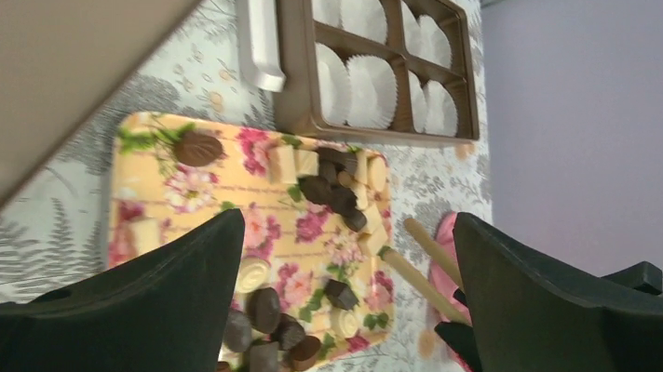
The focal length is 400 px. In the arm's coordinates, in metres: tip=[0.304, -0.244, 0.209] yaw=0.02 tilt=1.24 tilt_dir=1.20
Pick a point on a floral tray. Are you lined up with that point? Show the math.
Floral tray: pixel (298, 235)
Spot straight below the gripper: (155, 231)
Offset right in the picture ≈ 0.139 m
Offset up in the picture ≈ 0.001 m
Picture right, in the arm's axes = (cos(yaw), sin(yaw)) = (cos(0.02), sin(0.02)) = (1.000, 0.020)
Picture up, in the arm's axes = (-sin(yaw), cos(yaw)) = (-0.020, 1.000)
Move = offset right × picture right + offset up × picture up = 0.139 × (1.000, 0.020) + 0.001 × (-0.020, 1.000) = (0.139, 0.004) m
Target = tip + move = (0.304, -0.244) + (0.139, 0.004) = (0.443, -0.240) m
Distance to move = √(0.139² + 0.004²) = 0.139 m
Lined up (within 0.02 m)? 0.139 ≥ 0.02, so no
